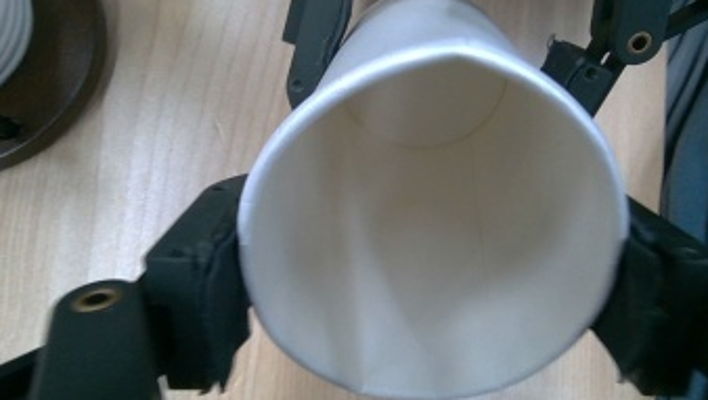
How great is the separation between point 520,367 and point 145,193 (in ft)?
0.491

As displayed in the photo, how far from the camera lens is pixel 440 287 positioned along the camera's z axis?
0.097m

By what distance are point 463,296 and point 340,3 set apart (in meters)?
0.074

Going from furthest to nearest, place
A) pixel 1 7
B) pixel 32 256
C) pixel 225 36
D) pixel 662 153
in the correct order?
pixel 662 153, pixel 225 36, pixel 32 256, pixel 1 7

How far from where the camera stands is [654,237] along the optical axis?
6.4cm

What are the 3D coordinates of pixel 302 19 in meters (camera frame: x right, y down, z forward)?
(-0.013, -0.044, 0.112)

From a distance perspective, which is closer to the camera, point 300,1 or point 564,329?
point 564,329

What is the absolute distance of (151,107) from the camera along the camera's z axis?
0.593 feet

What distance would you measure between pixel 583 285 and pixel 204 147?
150 millimetres

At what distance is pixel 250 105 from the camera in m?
0.187

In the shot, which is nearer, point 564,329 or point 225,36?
point 564,329

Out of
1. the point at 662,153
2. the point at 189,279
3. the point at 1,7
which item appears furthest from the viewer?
the point at 662,153

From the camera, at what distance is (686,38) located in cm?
24.2

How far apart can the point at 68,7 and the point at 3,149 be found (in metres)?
0.057

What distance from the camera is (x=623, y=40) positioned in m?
0.101

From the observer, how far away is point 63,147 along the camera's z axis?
0.569 ft

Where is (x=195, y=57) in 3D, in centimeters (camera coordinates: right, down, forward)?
(-6.5, -5.8, 18.6)

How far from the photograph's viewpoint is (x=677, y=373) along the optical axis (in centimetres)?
6.4

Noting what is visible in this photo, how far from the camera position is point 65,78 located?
166 mm

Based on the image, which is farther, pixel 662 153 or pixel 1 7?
pixel 662 153

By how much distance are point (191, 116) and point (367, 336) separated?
13.0 centimetres

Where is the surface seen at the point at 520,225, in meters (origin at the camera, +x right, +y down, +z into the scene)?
(0.034, 0.005, 0.093)

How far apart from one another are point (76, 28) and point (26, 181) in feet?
0.196
